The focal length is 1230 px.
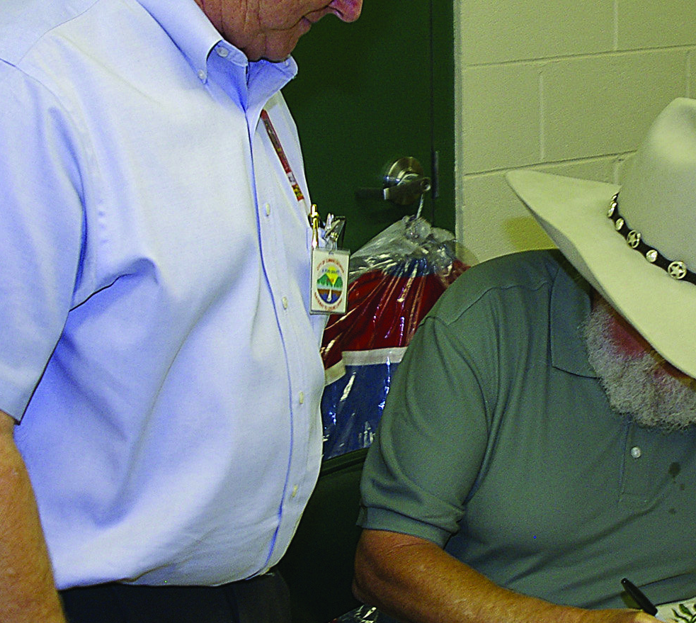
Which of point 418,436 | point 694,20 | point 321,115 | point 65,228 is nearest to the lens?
point 65,228

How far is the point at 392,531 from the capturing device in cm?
165

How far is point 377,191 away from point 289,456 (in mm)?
1355

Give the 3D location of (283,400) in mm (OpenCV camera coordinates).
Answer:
(-69, 95, 1324)

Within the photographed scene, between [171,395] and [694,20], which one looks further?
[694,20]

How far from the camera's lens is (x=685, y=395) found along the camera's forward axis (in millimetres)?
1675

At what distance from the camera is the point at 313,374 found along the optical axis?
139 cm

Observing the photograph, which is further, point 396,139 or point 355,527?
point 396,139

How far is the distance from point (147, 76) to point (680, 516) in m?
0.98

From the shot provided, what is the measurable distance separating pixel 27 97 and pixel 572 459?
3.09 ft

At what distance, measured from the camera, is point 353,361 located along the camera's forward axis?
7.44ft

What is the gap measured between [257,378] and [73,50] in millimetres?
374

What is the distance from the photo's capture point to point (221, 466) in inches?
49.6

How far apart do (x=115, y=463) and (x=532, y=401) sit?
0.71 m

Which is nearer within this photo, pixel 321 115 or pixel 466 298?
pixel 466 298

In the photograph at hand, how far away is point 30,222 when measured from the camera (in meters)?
1.09

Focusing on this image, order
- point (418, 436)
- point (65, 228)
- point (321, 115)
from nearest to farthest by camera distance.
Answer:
point (65, 228) < point (418, 436) < point (321, 115)

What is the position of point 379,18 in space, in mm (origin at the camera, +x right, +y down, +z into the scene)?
(66, -623, 2597)

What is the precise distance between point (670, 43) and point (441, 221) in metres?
0.80

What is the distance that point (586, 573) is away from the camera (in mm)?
1697

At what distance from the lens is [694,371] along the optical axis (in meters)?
1.50

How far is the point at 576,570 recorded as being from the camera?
5.58 ft

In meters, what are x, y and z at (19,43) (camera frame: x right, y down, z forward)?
(-0.30, -0.24, 1.12)
